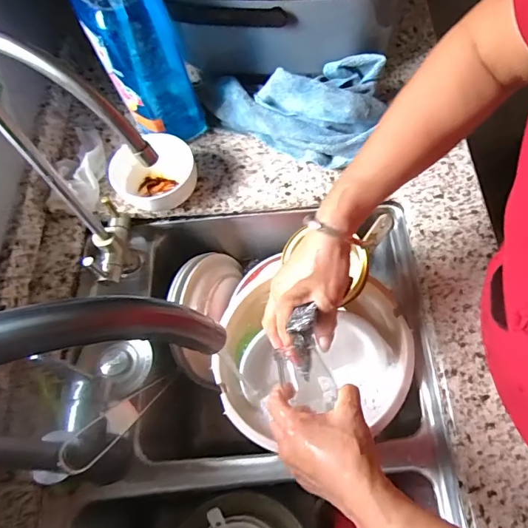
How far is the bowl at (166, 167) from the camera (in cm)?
56.7
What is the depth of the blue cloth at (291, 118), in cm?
59.7
